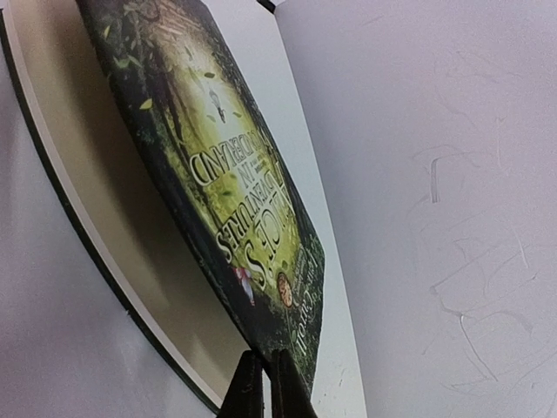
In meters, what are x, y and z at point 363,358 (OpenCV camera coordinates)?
(0.103, 0.169, 0.301)

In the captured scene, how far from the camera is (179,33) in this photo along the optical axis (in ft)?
0.386

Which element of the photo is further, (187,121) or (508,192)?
(508,192)

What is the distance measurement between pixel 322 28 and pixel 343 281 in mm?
313

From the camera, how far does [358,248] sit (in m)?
0.312

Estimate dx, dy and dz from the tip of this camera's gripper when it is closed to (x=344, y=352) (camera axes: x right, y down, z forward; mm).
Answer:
(67, 86, 167)

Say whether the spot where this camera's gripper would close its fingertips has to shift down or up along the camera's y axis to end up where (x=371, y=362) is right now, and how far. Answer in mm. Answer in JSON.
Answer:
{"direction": "down", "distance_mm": 123}

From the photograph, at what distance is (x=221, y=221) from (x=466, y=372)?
322 mm

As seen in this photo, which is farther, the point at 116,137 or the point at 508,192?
the point at 508,192

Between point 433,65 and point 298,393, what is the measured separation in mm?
333

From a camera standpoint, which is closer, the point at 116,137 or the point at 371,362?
the point at 116,137

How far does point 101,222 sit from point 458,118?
1.037 ft

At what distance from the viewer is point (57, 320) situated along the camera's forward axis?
0.083 metres

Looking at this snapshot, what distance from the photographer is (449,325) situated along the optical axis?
261 mm

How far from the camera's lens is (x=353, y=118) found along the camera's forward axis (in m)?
0.320

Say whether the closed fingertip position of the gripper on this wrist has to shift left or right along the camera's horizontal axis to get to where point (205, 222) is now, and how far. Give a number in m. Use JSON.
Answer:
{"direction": "left", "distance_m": 0.023}

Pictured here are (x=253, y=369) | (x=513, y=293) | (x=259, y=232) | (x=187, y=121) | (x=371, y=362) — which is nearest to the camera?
(x=253, y=369)

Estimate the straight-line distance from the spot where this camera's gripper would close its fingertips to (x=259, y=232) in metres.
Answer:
0.055

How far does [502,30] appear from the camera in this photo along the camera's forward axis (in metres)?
0.219

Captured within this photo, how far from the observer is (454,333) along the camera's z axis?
0.257 meters

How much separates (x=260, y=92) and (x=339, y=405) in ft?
0.954

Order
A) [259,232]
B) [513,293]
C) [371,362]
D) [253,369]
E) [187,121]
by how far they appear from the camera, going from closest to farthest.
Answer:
[253,369]
[187,121]
[259,232]
[513,293]
[371,362]

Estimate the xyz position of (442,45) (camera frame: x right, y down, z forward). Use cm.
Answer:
(18.8, -18.1, 26.0)

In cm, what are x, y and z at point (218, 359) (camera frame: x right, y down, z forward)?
(-2.7, 7.6, 13.9)

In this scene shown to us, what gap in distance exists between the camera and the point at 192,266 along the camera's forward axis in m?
0.142

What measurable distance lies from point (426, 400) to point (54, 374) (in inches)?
14.11

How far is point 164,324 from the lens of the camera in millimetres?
120
